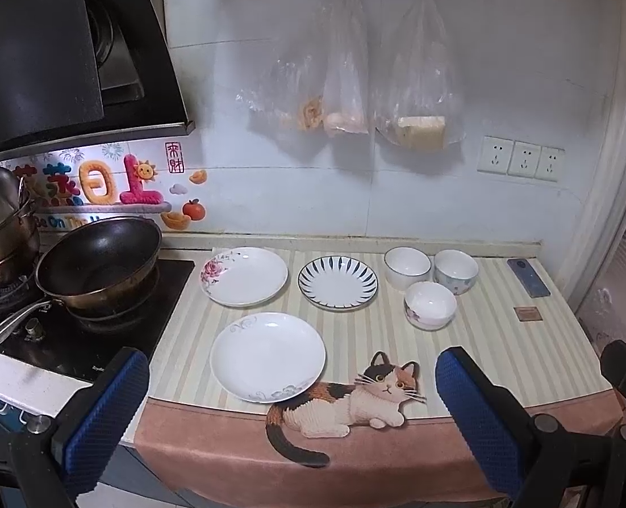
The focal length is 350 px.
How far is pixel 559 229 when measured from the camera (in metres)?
0.835

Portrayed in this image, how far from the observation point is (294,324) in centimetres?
68.1

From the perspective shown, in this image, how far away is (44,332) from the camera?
0.606 m

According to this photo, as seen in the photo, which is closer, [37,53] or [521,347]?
[37,53]

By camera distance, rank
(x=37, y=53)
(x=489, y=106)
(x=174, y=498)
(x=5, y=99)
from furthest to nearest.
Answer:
(x=174, y=498) → (x=489, y=106) → (x=5, y=99) → (x=37, y=53)

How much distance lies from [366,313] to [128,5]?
74.3 cm

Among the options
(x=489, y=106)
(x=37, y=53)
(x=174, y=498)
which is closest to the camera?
(x=37, y=53)

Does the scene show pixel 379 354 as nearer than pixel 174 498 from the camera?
Yes

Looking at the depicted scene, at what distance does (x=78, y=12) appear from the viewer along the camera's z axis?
0.355 m

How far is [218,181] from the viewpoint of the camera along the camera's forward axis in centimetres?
80.4

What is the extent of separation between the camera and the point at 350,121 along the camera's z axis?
60.4 centimetres

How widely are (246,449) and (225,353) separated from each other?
20.4 centimetres

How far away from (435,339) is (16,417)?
96.0cm

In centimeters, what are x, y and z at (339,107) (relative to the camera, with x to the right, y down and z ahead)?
(5.1, -26.9, 60.2)

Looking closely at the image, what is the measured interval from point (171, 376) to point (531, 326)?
774 millimetres

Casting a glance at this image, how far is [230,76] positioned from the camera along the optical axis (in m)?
0.649

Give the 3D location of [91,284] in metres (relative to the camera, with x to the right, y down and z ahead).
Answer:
(-0.501, 0.073, 0.678)

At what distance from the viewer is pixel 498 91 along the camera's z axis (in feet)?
2.089

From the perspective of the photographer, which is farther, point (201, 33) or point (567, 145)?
point (567, 145)

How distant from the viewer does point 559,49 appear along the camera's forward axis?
54.9 centimetres

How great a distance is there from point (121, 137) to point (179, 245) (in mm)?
352

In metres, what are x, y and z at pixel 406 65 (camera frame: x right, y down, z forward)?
(0.183, -0.357, 0.580)

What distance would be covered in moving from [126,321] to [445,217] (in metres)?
0.792
